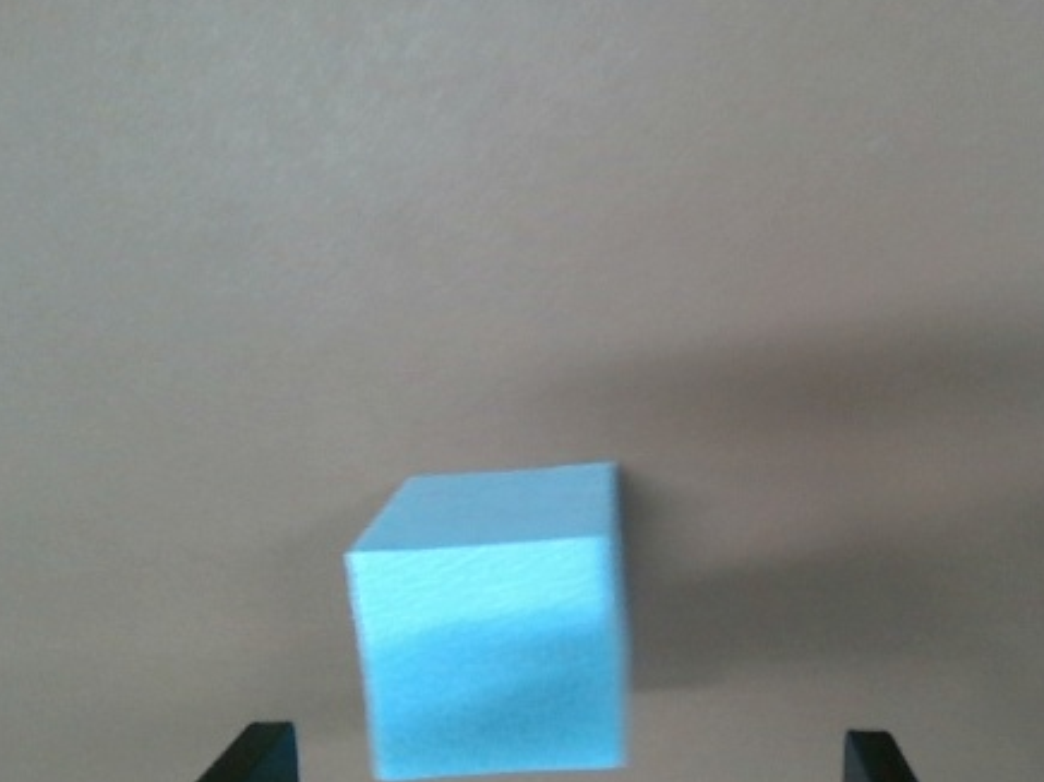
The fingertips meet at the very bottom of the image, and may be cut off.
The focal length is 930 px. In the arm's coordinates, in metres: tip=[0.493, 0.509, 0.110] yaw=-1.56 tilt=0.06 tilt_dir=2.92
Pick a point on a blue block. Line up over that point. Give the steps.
Blue block: at (486, 574)
Where the gripper would land: (591, 649)
Error right in the picture ≈ -0.022 m
Error up in the picture ≈ 0.017 m
Picture right, in the arm's axes = (cos(yaw), sin(yaw)) = (cos(-1.56), sin(-1.56)) = (0.011, -1.000)
Picture up, in the arm's axes = (-sin(yaw), cos(yaw)) = (1.000, 0.011)
Move = error right · picture right + error up · picture up = -0.022 · (0.011, -1.000) + 0.017 · (1.000, 0.011) = (0.017, 0.022) m
New position = tip + move = (0.493, 0.509) + (0.017, 0.022) = (0.510, 0.531) m
Length of the move = √(0.017² + 0.022²) = 0.028 m
Already lined up (within 0.02 m)? 0.028 ≥ 0.02, so no
